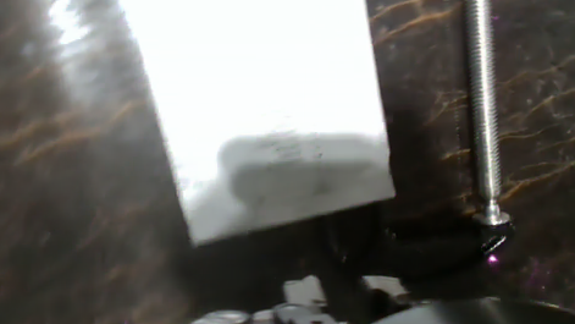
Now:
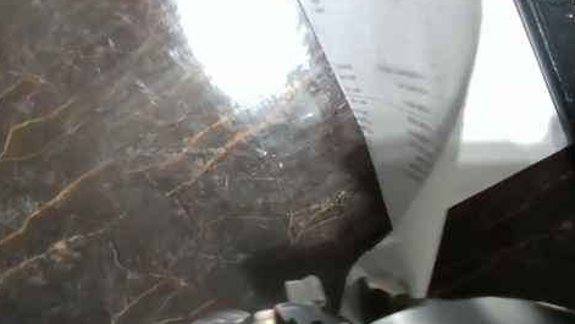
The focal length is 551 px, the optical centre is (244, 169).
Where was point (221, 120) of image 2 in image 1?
[55, 119]
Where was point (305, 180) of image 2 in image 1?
[115, 185]
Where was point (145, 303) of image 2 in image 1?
out of view
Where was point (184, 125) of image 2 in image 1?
[21, 115]
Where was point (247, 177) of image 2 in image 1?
[66, 172]
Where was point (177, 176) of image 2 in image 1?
[4, 157]
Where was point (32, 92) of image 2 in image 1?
out of view
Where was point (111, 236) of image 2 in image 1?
out of view
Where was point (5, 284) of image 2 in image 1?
out of view
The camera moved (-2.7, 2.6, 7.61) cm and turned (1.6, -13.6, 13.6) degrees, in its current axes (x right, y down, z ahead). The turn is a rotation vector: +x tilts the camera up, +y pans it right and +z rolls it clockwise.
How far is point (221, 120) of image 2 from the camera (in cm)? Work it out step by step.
Match in image 1: (55, 119)
Lens distortion: small
With the camera's turn undone = (55, 119) rotated by (-1.6, 13.6, -13.6) degrees = (187, 165)
Disparity in y = 165 - 120 = 45 px
Pixels from centre = 165 - 169 = -4 px
Depth = (focal length · move down - pixels from centre · move ahead) / disparity = (551 · 2.6 - (-4) · 7.61) / 45 = (1432.6 - (-30.44)) / 45 = 1463.04 / 45 = 32.5 cm
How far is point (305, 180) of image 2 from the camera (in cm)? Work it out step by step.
Match in image 1: (115, 185)
Lens distortion: small
With the camera's turn undone = (115, 185) rotated by (-1.6, 13.6, -13.6) degrees = (256, 214)
Disparity in x = 256 - 305 = -49 px
Pixels from centre = 256 - 244 = 12 px
Depth = (focal length · move right - pixels from centre · move ahead) / disparity = (551 · (-2.7) - 12 · 7.61) / (-49) = (-1487.7 - 91.32) / (-49) = -1579.02 / (-49) = 32.2 cm
